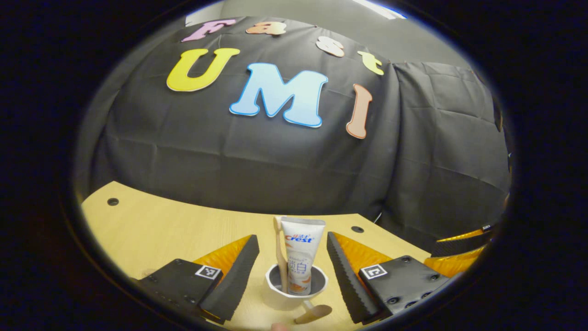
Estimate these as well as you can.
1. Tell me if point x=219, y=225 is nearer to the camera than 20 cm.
No
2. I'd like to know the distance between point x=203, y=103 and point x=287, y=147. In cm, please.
44.7 cm
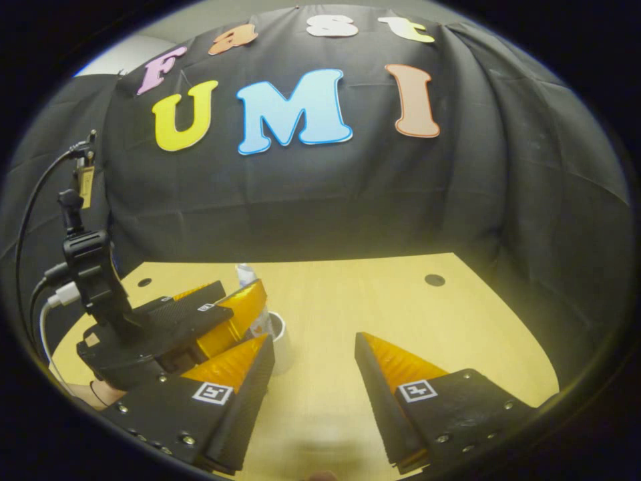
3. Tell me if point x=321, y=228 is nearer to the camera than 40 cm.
No
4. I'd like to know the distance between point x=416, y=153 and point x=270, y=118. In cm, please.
45.6 cm
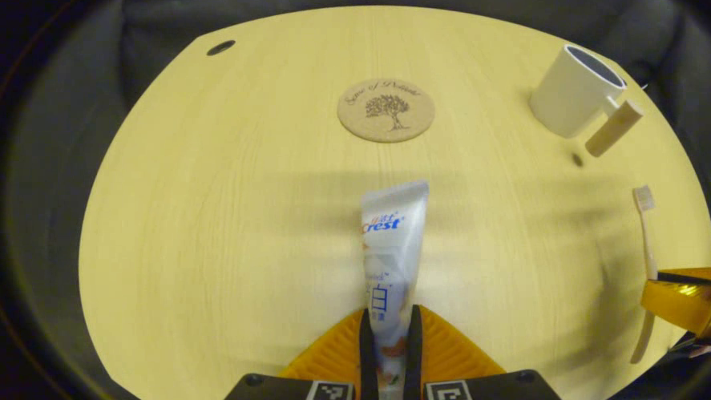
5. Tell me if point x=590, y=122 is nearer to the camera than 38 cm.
Yes
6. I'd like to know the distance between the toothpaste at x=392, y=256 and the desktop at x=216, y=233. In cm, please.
14.9 cm
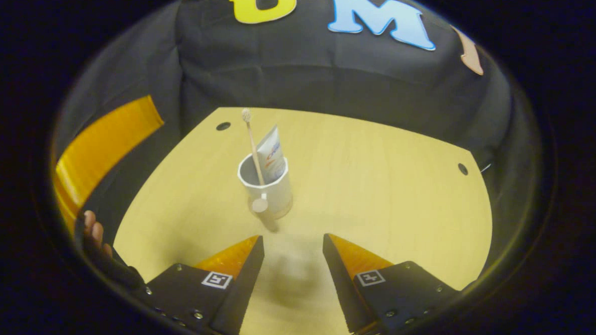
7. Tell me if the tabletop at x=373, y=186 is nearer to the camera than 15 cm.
No
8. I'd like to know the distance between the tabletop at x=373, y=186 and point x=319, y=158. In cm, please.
14.4 cm
